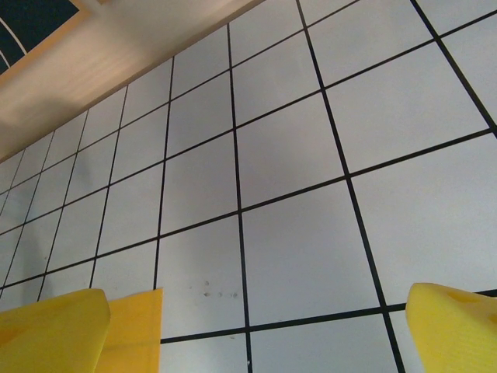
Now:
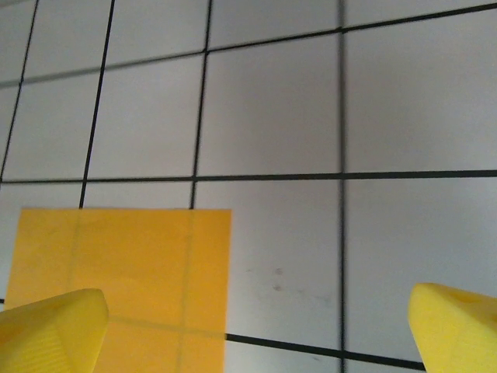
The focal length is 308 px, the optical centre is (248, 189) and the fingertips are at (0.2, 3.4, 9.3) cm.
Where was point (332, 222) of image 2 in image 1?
[236, 241]
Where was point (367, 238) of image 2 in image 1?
[256, 246]
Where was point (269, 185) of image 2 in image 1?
[200, 229]
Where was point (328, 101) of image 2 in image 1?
[230, 169]
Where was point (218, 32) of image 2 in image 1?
[171, 147]
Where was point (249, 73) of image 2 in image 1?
[188, 166]
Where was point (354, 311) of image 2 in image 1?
[252, 297]
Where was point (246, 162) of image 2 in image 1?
[187, 218]
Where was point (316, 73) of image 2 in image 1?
[223, 155]
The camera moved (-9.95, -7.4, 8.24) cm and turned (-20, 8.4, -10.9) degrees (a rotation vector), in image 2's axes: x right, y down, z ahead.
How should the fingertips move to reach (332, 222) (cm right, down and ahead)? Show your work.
Match in image 1: (236, 241)
Lens distortion: small
Corrected for the turn = (236, 241) rotated by (20, -8.4, 10.9) degrees = (190, 125)
Disparity in x = 190 - 332 = -142 px
Pixels from centre = 190 - 248 = -58 px
Depth = (focal length · move right - pixels from centre · move ahead) / disparity = (308 · (-9.95) - (-58) · 8.24) / (-142) = (-3064.6 - (-477.92)) / (-142) = -2586.68 / (-142) = 18.2 cm
Right of the camera = (x - centre x) · depth / focal length = (332 - 248) · 18.2 / 308 = 5.0 cm
Down from the camera = (y - centre y) · depth / focal length = (222 - 189) · 18.2 / 308 = 2.0 cm
From the fingertips = (right, down, depth) - fingertips = (5.0, 2.0, 18.2) - (0.2, 3.4, 9.3) = (4.8, -1.4, 8.9) cm
Between the fingers? no
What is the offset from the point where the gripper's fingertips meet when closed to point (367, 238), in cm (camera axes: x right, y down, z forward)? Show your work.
Match in image 1: (256, 246)
Lens distortion: small
Corrected for the turn = (256, 246) rotated by (20, -8.4, 10.9) degrees = (210, 134)
Disparity in x = 210 - 367 = -157 px
Pixels from centre = 210 - 248 = -38 px
Depth = (focal length · move right - pixels from centre · move ahead) / disparity = (308 · (-9.95) - (-38) · 8.24) / (-157) = (-3064.6 - (-313.12)) / (-157) = -2751.48 / (-157) = 17.5 cm
Right of the camera = (x - centre x) · depth / focal length = (367 - 248) · 17.5 / 308 = 6.8 cm
Down from the camera = (y - centre y) · depth / focal length = (238 - 189) · 17.5 / 308 = 2.8 cm
From the fingertips = (right, down, depth) - fingertips = (6.8, 2.8, 17.5) - (0.2, 3.4, 9.3) = (6.6, -0.6, 8.2) cm
Between the fingers? no
